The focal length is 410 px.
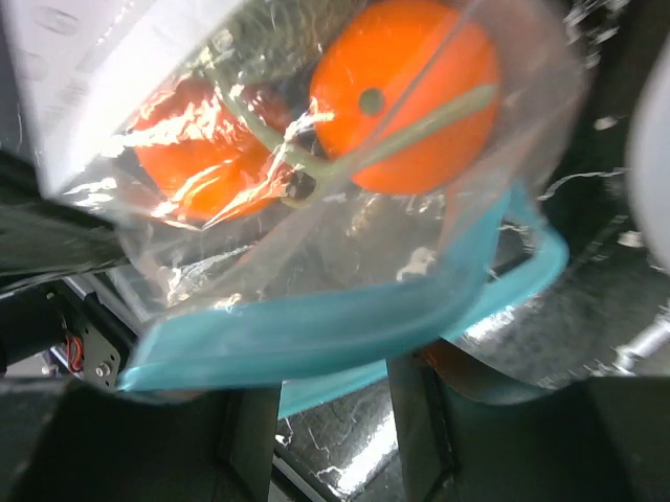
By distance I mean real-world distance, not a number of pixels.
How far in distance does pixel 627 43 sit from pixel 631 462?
0.577 ft

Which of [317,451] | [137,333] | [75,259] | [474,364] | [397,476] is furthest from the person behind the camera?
[137,333]

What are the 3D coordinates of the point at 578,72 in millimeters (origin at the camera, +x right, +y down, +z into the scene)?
(95, -73, 161)

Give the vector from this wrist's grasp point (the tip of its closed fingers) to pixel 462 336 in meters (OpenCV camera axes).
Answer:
(0.067, 0.023, 0.068)

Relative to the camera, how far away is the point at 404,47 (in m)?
0.138

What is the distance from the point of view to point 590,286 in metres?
0.180

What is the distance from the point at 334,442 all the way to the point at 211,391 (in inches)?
9.50

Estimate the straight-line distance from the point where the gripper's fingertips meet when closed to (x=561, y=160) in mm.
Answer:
115

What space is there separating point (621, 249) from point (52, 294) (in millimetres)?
460

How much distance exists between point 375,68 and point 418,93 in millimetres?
17

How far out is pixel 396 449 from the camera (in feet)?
0.854

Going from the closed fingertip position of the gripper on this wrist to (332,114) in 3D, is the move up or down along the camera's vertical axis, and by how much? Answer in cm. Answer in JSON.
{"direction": "up", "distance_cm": 7.1}

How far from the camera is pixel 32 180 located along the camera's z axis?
4.46 inches

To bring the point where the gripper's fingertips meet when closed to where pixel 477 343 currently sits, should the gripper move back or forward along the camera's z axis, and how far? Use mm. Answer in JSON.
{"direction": "forward", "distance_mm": 64}

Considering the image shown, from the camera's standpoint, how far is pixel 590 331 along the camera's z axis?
18.5cm

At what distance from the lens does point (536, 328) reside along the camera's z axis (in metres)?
0.196

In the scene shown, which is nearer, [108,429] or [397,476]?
[108,429]

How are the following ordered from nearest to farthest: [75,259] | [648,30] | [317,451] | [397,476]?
[75,259], [648,30], [397,476], [317,451]

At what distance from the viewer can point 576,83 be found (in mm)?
162

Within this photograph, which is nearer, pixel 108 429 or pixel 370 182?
pixel 108 429

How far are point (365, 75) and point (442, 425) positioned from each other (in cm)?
11.8

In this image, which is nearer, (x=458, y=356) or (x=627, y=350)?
(x=458, y=356)

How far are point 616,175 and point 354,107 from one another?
0.361 ft

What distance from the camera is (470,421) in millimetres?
53

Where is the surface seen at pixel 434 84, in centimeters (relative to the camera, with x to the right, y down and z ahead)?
(3.2, -5.7, 13.7)

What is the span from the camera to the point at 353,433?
275 mm

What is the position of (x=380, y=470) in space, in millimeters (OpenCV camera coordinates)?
(28, 144, 272)
